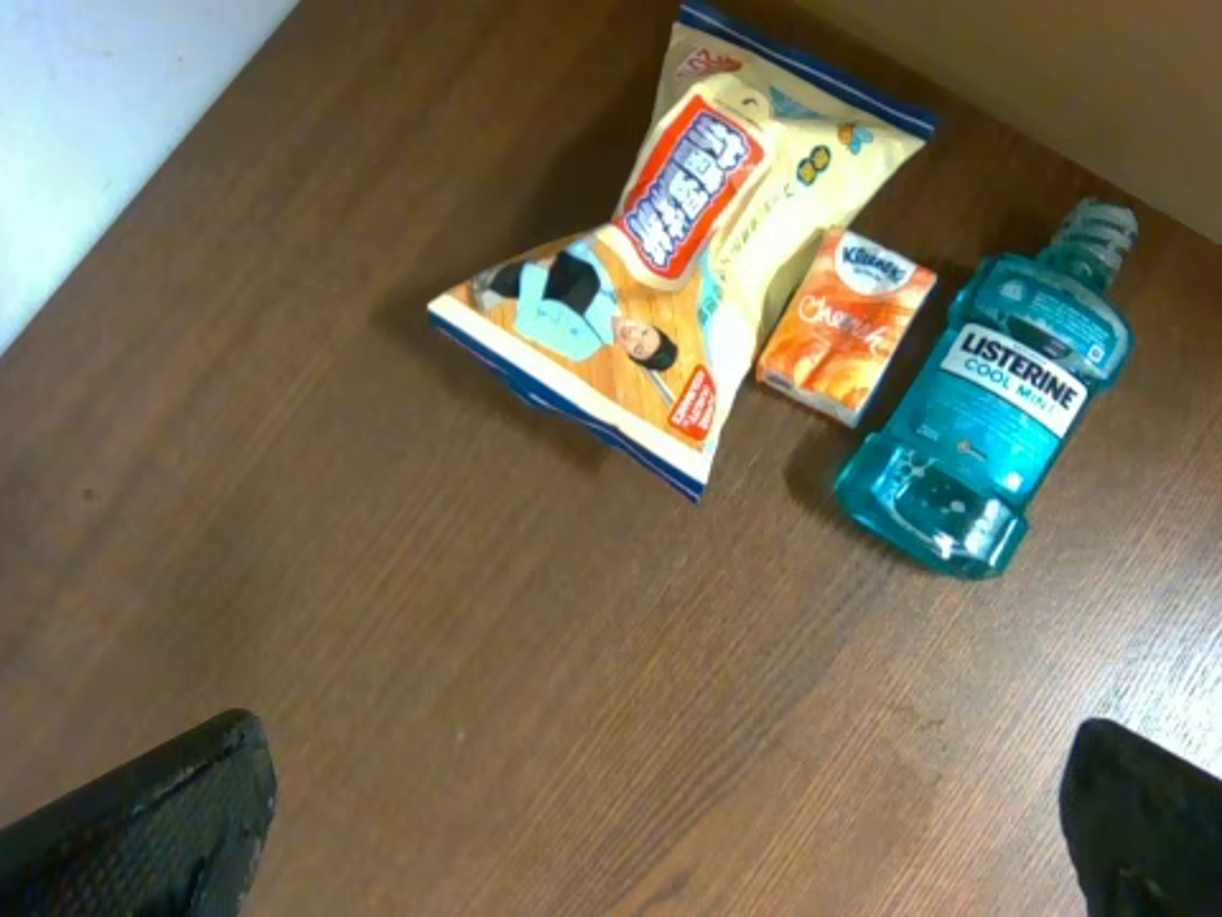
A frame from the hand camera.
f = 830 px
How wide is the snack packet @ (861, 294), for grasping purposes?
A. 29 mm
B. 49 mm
B
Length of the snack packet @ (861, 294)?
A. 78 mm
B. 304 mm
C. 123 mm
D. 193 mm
A
